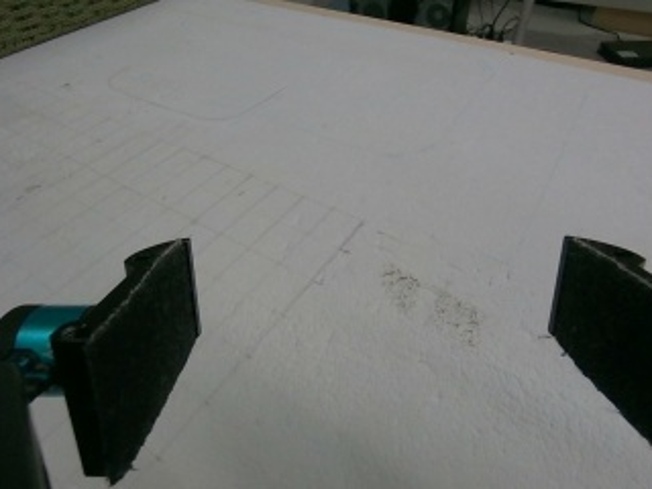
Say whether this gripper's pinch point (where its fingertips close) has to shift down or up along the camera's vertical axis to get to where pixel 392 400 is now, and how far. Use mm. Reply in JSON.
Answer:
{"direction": "down", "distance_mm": 52}

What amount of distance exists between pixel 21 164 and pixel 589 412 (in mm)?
337

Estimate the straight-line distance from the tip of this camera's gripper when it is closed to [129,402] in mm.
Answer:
61

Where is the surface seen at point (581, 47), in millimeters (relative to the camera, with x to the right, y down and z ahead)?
(1158, -891, 1985)

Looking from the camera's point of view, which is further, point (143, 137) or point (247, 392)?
point (143, 137)

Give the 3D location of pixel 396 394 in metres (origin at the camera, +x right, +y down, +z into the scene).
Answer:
(0.027, 0.057, 0.167)

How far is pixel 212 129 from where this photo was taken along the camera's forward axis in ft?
1.01

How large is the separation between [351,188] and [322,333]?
100mm

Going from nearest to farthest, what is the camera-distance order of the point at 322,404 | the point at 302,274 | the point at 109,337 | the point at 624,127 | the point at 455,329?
1. the point at 109,337
2. the point at 322,404
3. the point at 455,329
4. the point at 302,274
5. the point at 624,127

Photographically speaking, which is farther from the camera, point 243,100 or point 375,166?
point 243,100

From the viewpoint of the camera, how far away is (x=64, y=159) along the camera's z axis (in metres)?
0.29

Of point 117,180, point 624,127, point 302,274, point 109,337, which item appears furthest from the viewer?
point 624,127

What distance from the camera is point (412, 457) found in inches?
5.95

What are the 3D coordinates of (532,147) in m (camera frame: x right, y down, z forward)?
(0.133, -0.062, 0.283)

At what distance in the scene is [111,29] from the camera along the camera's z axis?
0.46 metres

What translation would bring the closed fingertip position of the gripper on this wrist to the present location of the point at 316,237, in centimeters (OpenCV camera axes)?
(-1.4, -1.0, 11.7)

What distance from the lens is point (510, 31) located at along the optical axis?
2001 mm

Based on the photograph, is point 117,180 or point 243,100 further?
point 243,100

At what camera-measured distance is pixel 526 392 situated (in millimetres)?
166

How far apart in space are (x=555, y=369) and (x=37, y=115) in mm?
373

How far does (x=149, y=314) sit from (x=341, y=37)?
1.329 ft

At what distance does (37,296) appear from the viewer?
0.20 m

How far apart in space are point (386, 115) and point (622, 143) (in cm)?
15.5

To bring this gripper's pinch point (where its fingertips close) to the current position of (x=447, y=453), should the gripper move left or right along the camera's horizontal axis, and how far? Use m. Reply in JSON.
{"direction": "right", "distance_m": 0.033}

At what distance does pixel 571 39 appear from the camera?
6.727 feet

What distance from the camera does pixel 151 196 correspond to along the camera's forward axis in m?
0.26

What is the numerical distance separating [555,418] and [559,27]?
8.335 feet
